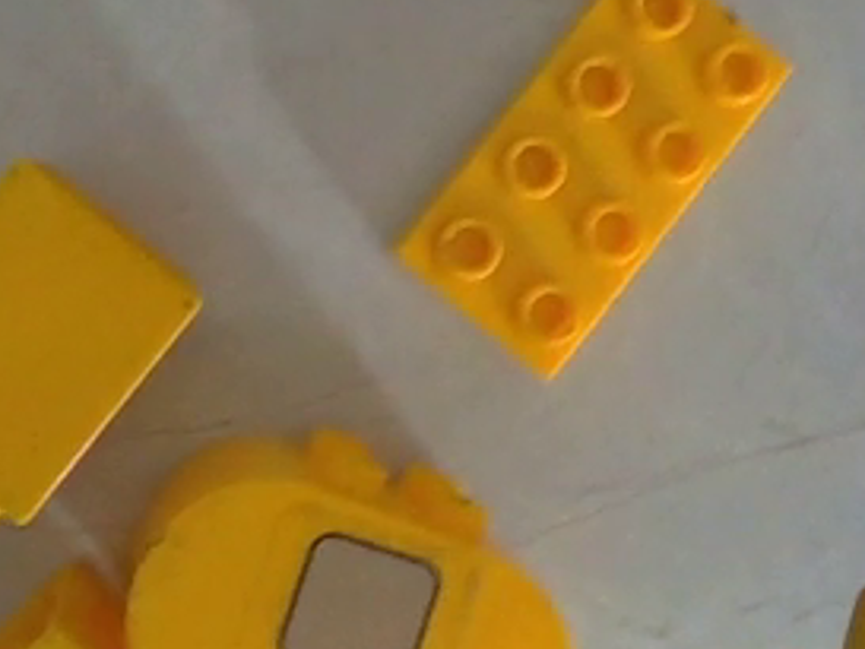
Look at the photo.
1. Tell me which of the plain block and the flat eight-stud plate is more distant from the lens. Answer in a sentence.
Of the pair the plain block and the flat eight-stud plate, the one farther out is the flat eight-stud plate.
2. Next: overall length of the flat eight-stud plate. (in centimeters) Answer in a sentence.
The object referred to as the flat eight-stud plate is roughly 6.3 cm long.
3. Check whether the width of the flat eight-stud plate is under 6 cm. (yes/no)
yes
